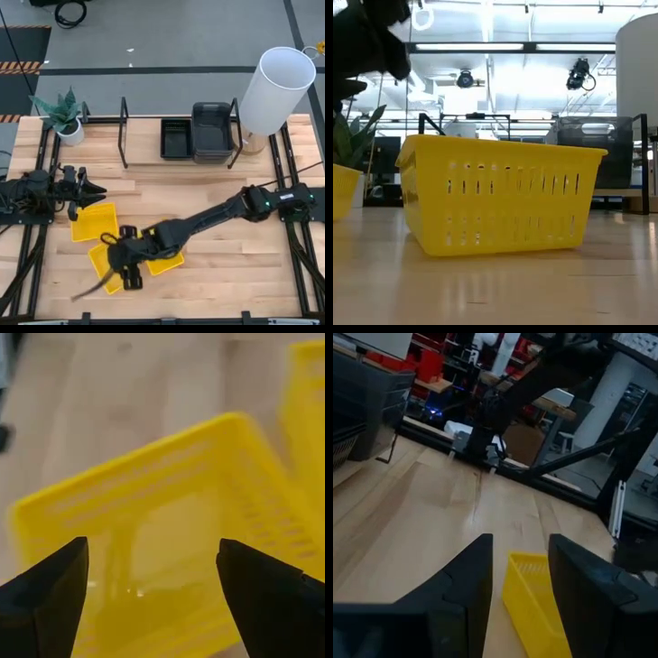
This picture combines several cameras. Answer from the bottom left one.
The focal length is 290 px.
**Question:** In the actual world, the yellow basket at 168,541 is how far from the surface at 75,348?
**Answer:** ~20.6 cm.

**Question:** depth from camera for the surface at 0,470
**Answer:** ~23.1 cm.

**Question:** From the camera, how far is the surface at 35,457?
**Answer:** ~23.4 cm.

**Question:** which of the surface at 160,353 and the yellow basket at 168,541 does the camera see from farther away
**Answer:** The surface at 160,353.

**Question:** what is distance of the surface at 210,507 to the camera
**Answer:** ~21.7 cm.

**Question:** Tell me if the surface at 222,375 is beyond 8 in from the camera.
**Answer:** Yes.

